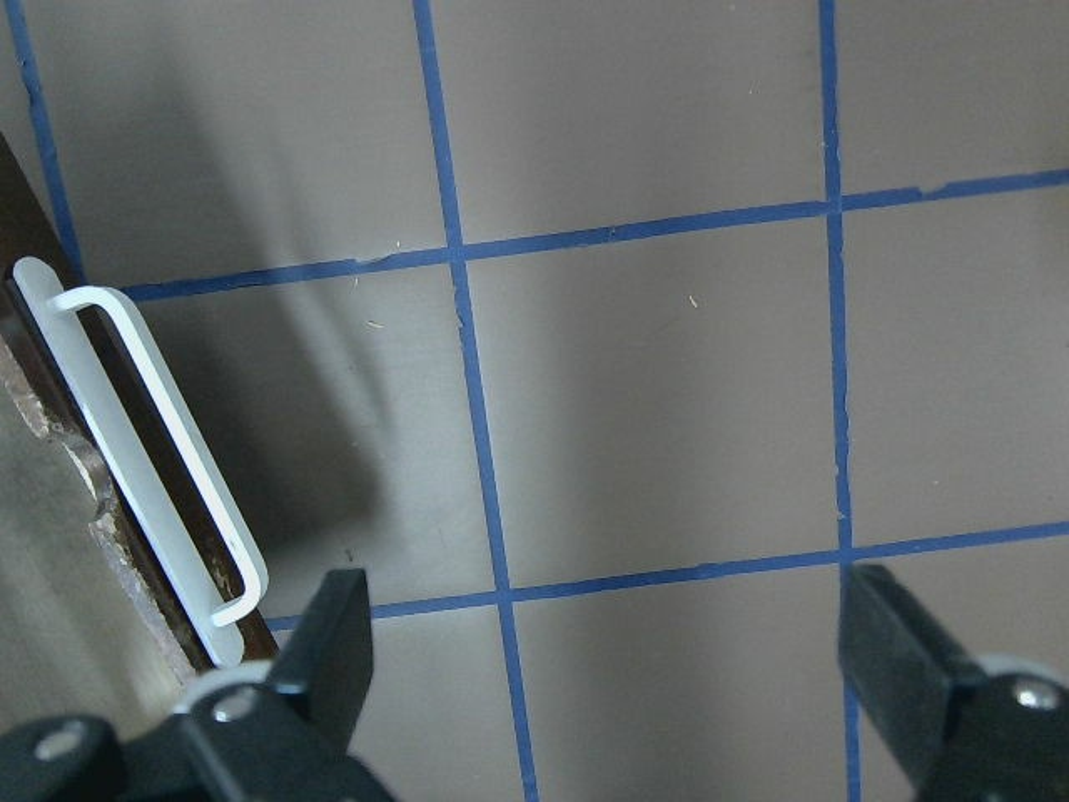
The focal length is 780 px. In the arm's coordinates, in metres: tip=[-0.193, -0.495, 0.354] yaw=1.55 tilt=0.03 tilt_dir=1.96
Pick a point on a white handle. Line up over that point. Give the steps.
White handle: at (54, 304)
Going straight down, the gripper lands at: (561, 354)
Gap right in the picture ≈ -0.223 m
Gap up in the picture ≈ 0.046 m
Picture right, in the arm's axes = (cos(yaw), sin(yaw)) = (cos(1.55), sin(1.55)) = (0.021, 1.000)
Picture up, in the arm's axes = (-sin(yaw), cos(yaw)) = (-1.000, 0.021)
Move = gap right × picture right + gap up × picture up = -0.223 × (0.021, 1.000) + 0.046 × (-1.000, 0.021) = (-0.051, -0.222) m
Goal = tip + move = (-0.193, -0.495) + (-0.051, -0.222) = (-0.244, -0.717) m
Distance to move = √((-0.051)² + (-0.222)²) = 0.228 m
Lined up already (within 0.02 m)? 0.228 ≥ 0.02, so no
